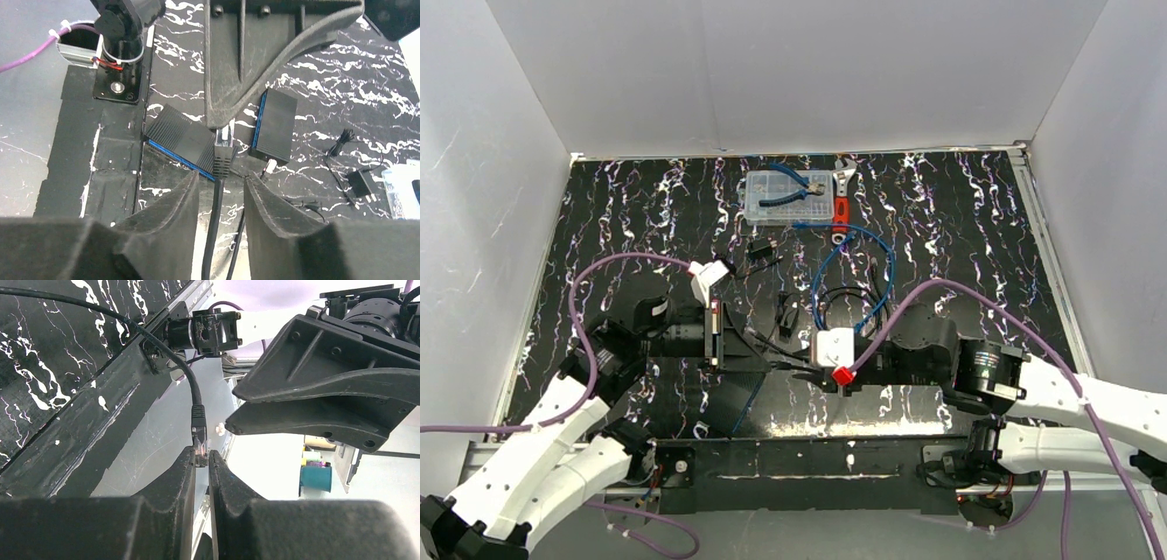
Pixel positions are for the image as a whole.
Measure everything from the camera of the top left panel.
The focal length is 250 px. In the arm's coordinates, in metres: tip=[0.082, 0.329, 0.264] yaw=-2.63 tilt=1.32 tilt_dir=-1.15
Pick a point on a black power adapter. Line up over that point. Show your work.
Black power adapter: pixel (358, 183)
Spot straight below the gripper: (166, 225)
Offset right in the image ≈ 0.350 m
Offset up in the image ≈ 0.081 m
Image right, in the arm's axes = (cos(yaw), sin(yaw)) = (cos(-2.63), sin(-2.63)) = (-0.872, -0.490)
Image up, in the arm's axes = (-sin(yaw), cos(yaw)) = (0.490, -0.872)
Move = offset right × image right + offset up × image up = 0.350 × (-0.872, -0.490) + 0.081 × (0.490, -0.872) = (-0.266, -0.242) m
Goal = tip + move = (0.082, 0.329) + (-0.266, -0.242) = (-0.184, 0.087) m
Length of the move = √((-0.266)² + (-0.242)²) = 0.360 m
Lined up before moving (within 0.02 m)? 0.360 ≥ 0.02, so no
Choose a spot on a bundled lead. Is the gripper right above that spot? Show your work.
Bundled lead: pixel (341, 143)
Spot straight below the gripper: (166, 225)
Offset right in the image ≈ 0.310 m
Offset up in the image ≈ 0.153 m
Image right, in the arm's axes = (cos(yaw), sin(yaw)) = (cos(-2.63), sin(-2.63)) = (-0.872, -0.490)
Image up, in the arm's axes = (-sin(yaw), cos(yaw)) = (0.490, -0.872)
Move = offset right × image right + offset up × image up = 0.310 × (-0.872, -0.490) + 0.153 × (0.490, -0.872) = (-0.195, -0.285) m
Goal = tip + move = (0.082, 0.329) + (-0.195, -0.285) = (-0.113, 0.044) m
Length of the move = √((-0.195)² + (-0.285)²) = 0.345 m
Lined up (within 0.02 m)? 0.345 ≥ 0.02, so no
